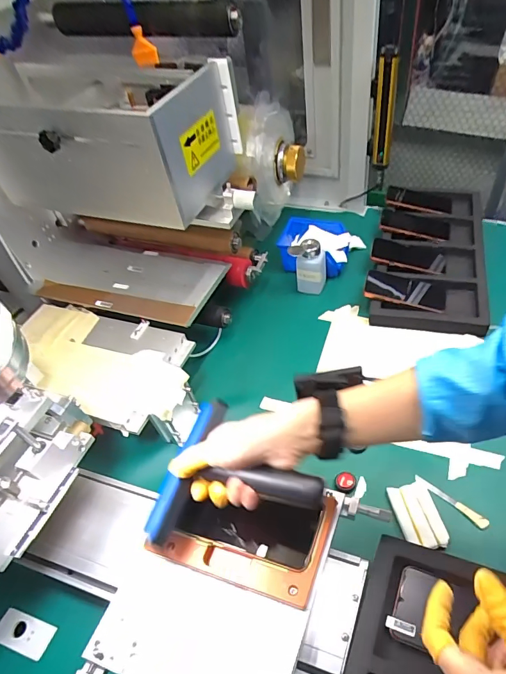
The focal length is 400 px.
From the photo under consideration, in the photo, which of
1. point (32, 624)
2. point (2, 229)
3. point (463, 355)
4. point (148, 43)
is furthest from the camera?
point (2, 229)

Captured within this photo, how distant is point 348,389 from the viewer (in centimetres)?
35.7

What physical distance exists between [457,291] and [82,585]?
773 millimetres

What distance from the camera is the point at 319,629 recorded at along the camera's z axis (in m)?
0.356

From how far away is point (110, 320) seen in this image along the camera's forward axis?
27.33 inches

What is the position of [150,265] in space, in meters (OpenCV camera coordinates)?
(-0.170, -0.112, 0.752)

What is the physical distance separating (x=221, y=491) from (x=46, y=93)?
0.653m

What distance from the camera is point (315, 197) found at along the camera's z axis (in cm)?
103.7

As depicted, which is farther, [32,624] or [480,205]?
[480,205]

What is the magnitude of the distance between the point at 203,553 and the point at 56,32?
768 mm

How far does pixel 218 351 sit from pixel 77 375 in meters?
0.241

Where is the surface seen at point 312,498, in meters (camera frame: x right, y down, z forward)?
(0.053, 0.143, 0.330)

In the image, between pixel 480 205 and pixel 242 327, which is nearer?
pixel 242 327

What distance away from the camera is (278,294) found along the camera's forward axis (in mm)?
844

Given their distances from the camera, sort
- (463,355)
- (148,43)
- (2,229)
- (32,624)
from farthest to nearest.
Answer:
(2,229) > (148,43) > (32,624) > (463,355)

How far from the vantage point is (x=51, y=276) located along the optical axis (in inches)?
29.63

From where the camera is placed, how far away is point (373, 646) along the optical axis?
0.336 meters

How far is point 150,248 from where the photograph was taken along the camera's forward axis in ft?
2.690

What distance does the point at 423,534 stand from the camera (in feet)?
1.539

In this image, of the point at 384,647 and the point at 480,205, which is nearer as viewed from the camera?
the point at 384,647

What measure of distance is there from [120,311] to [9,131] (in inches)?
9.76

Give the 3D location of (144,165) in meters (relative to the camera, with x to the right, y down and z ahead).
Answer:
(-0.128, -0.203, 0.565)

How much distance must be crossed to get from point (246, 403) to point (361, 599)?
1.238 feet
